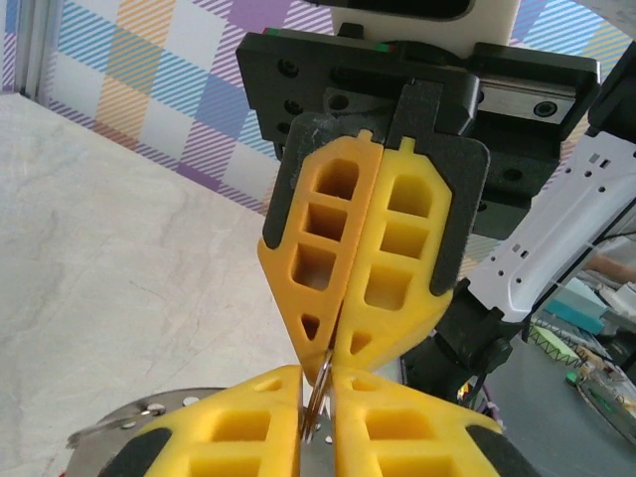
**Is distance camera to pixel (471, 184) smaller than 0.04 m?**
No.

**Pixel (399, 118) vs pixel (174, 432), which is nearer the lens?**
Pixel (174, 432).

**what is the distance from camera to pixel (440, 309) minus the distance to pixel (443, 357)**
About -0.358 m.

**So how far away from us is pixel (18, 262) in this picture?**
About 0.373 m.

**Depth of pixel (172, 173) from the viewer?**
About 0.667 m.

